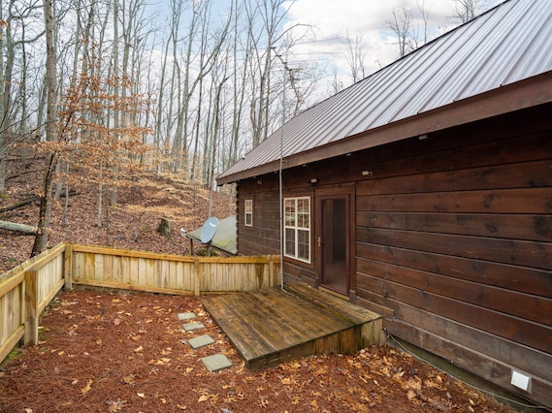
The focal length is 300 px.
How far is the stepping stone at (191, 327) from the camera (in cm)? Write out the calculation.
Endpoints: (183, 327), (203, 324)
True span ≈ 30.2 cm
Apparent span = sqrt((203 - 183)^2 + (327 - 324)^2) = 20 px
Distance from the camera = focal length * true span / apparent span = 300 * 30.2 / 20 = 453.0 cm
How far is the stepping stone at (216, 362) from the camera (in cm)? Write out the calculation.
Endpoints: (204, 366), (229, 359)
True span ≈ 29.1 cm
Apparent span = sqrt((229 - 204)^2 + (366 - 359)^2) = 26 px
Distance from the camera = focal length * true span / apparent span = 300 * 29.1 / 26 = 335.8 cm
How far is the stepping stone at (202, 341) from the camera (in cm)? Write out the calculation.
Endpoints: (189, 345), (212, 338)
True span ≈ 30.4 cm
Apparent span = sqrt((212 - 189)^2 + (345 - 338)^2) = 24 px
Distance from the camera = focal length * true span / apparent span = 300 * 30.4 / 24 = 380.0 cm
